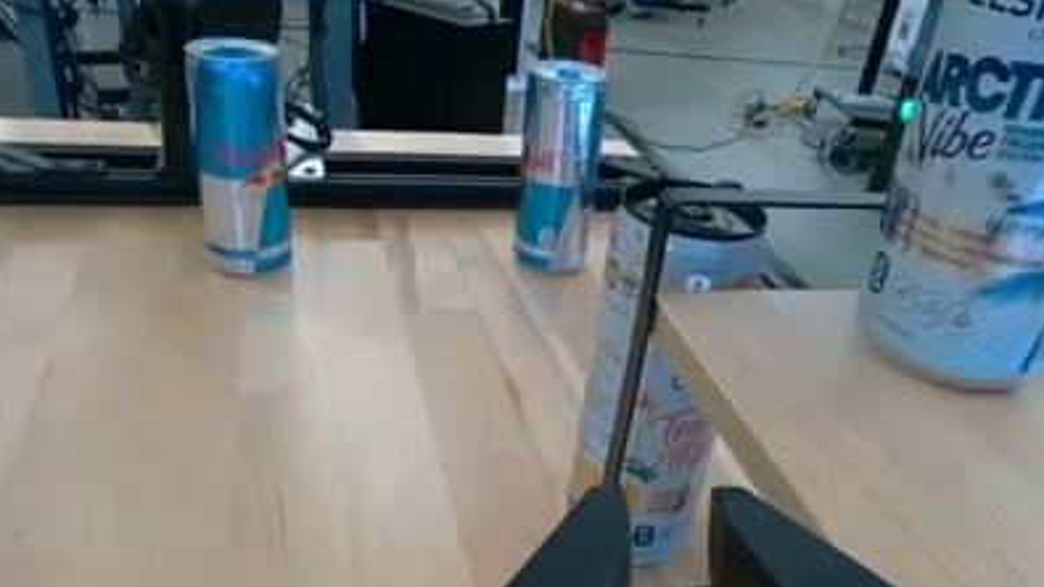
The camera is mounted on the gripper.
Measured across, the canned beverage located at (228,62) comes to 0.05 m.
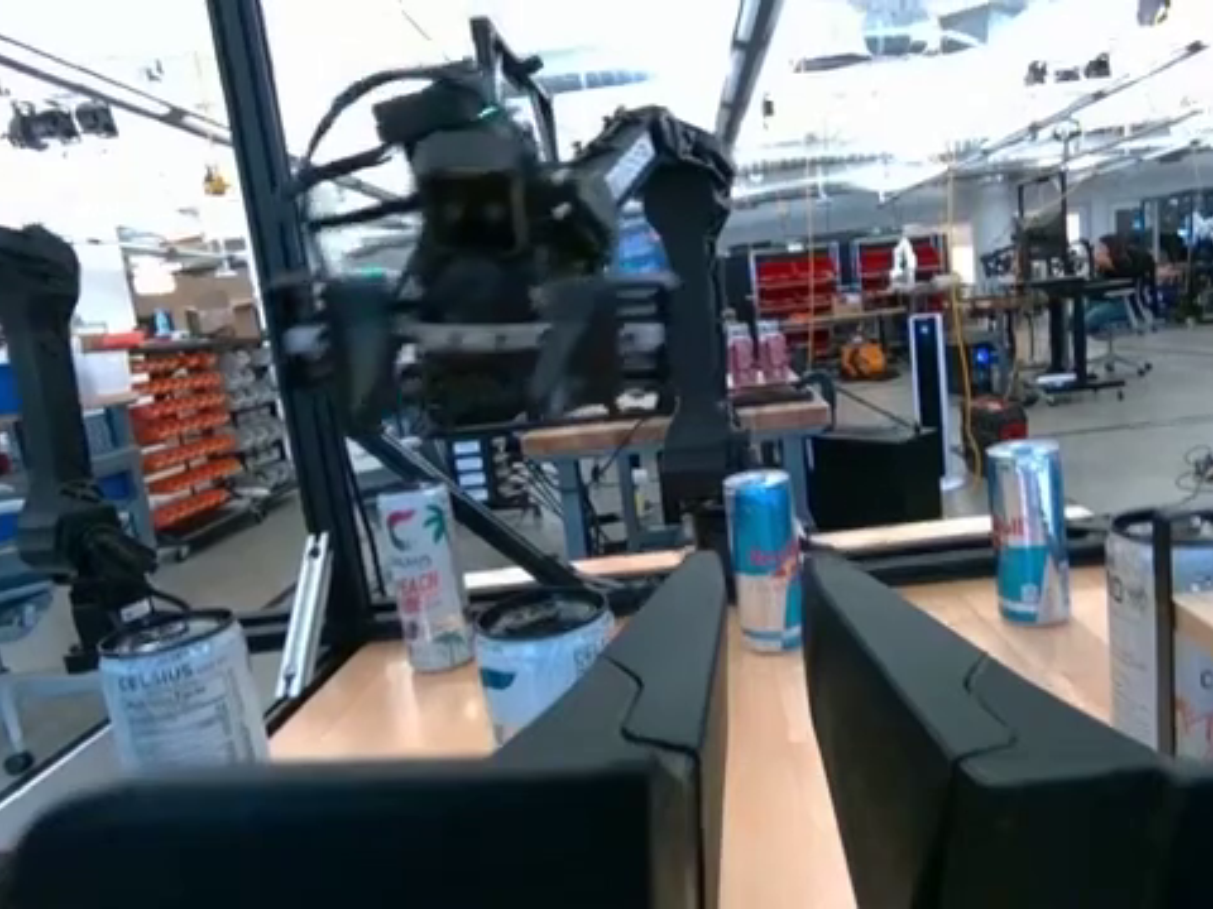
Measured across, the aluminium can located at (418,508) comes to 0.06 m.
